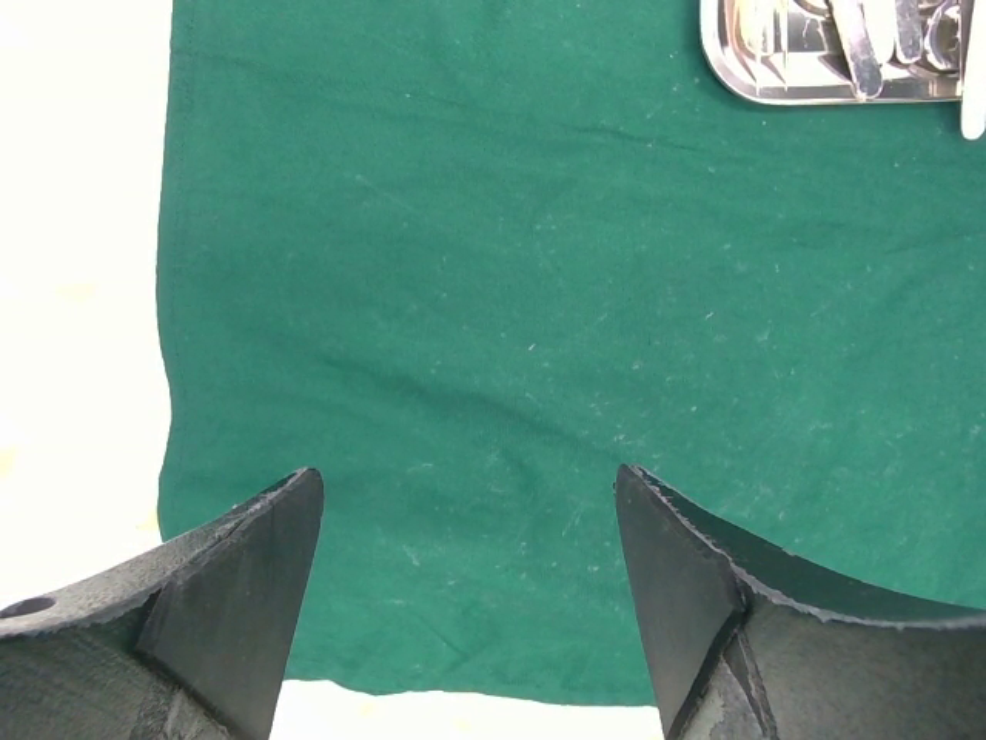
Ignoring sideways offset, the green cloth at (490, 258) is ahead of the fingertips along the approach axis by fourteen centimetres.
